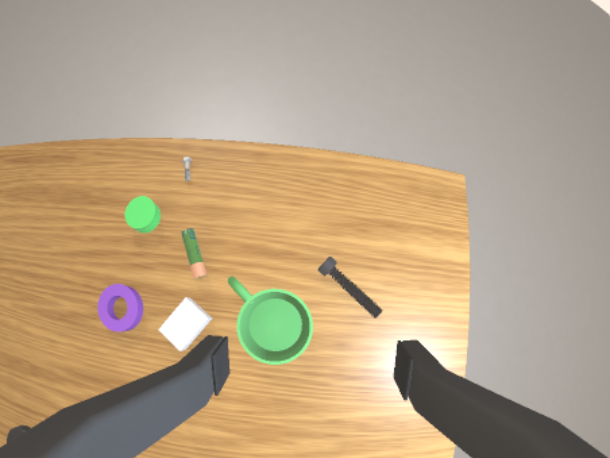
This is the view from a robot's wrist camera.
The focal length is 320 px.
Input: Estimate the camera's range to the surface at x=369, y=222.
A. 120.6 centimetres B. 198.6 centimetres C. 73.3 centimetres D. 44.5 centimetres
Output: D.
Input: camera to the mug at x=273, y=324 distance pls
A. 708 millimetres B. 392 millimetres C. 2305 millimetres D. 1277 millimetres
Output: B.
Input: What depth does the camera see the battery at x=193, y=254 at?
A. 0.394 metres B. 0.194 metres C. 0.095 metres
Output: A.
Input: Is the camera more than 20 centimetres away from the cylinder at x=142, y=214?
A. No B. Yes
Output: B.
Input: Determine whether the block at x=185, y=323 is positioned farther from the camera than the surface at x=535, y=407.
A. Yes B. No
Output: B.
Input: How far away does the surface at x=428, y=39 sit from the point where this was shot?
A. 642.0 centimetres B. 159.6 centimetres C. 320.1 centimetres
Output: B.
